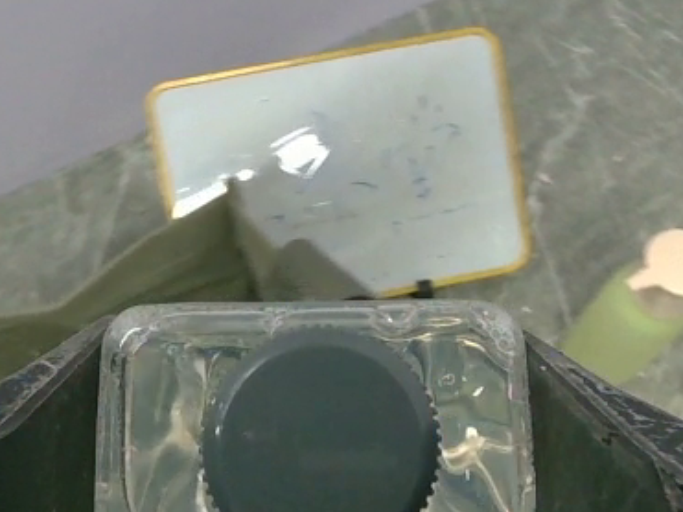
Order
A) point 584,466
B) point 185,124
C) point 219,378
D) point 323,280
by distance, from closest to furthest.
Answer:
point 584,466 < point 219,378 < point 323,280 < point 185,124

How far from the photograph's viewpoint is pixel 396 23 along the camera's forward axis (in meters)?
0.802

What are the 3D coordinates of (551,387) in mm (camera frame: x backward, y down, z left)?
(-111, 20, -32)

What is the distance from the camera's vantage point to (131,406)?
0.387ft

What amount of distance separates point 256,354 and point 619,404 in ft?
0.169

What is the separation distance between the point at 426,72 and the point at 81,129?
343 mm

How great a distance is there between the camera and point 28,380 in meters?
0.106

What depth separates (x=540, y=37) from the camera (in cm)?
78.6

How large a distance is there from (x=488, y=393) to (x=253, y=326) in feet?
0.133

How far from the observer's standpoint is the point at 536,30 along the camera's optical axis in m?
0.791

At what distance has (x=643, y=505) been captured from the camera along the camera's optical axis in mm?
79

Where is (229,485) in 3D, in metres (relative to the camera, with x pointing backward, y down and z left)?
(-0.102, 0.033, 0.016)

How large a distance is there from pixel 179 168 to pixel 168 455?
502 mm

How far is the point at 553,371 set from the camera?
114 mm

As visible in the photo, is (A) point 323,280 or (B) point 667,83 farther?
(B) point 667,83

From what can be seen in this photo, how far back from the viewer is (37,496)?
0.309ft

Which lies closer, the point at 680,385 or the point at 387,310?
the point at 387,310

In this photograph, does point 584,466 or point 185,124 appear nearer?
point 584,466

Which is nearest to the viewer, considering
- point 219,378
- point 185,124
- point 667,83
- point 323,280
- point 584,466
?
point 584,466

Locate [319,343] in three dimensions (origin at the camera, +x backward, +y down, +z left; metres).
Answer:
(-0.106, 0.013, 0.003)

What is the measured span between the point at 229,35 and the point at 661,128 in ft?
1.456

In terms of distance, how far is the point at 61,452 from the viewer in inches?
4.04

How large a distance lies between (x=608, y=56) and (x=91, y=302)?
631 millimetres
